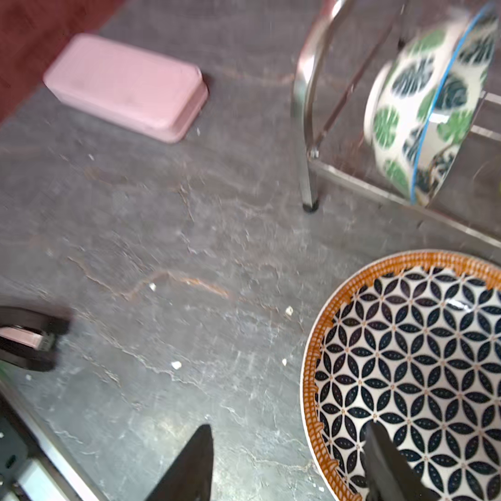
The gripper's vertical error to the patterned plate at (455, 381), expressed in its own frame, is 99 mm down.
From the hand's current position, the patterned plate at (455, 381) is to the right.
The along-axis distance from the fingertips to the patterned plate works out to 119 mm.
